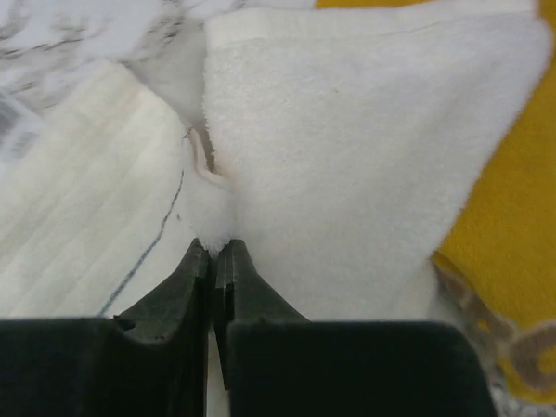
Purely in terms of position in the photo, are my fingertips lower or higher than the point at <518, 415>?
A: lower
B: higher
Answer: B
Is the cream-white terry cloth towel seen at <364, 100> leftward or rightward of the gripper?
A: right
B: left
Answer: A
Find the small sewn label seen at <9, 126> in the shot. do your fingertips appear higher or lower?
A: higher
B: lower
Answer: B
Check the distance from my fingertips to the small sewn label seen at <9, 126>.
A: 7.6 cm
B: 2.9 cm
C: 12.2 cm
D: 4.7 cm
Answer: C
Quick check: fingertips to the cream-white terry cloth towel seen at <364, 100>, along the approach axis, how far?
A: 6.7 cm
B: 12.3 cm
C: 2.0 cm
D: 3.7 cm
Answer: A
